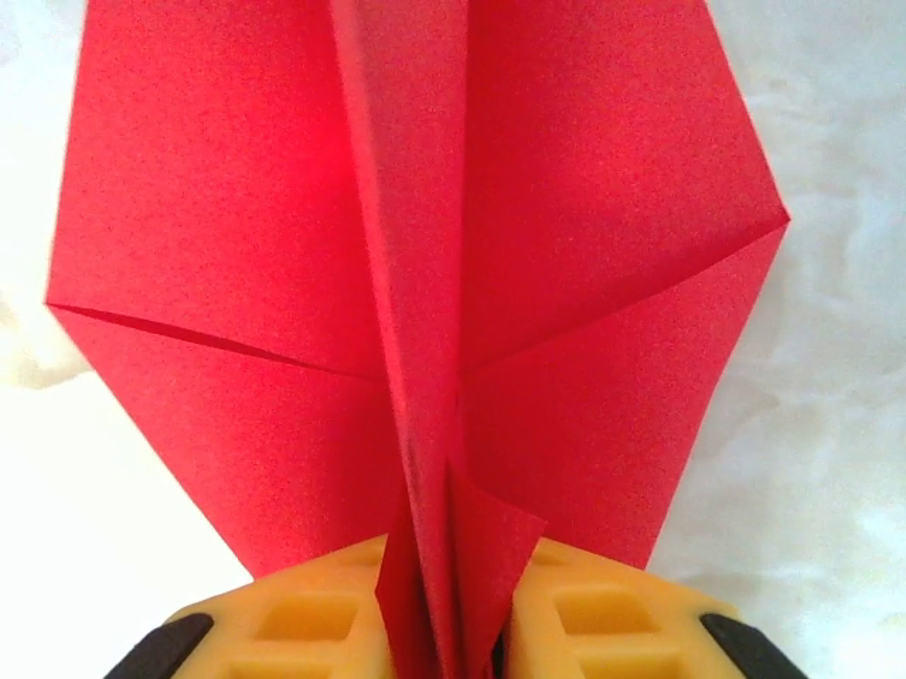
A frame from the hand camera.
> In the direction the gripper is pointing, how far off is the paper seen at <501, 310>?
Moving straight along its axis, the tool tip reaches the level of the paper seen at <501, 310> after 1.4cm.
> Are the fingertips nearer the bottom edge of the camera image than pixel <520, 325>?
Yes.
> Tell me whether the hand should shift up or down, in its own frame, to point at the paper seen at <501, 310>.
In gripper coordinates, pointing straight at the paper seen at <501, 310> requires the gripper to move up.
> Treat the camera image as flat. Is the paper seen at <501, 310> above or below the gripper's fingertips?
The paper seen at <501, 310> appears above the gripper's fingertips in the camera image.
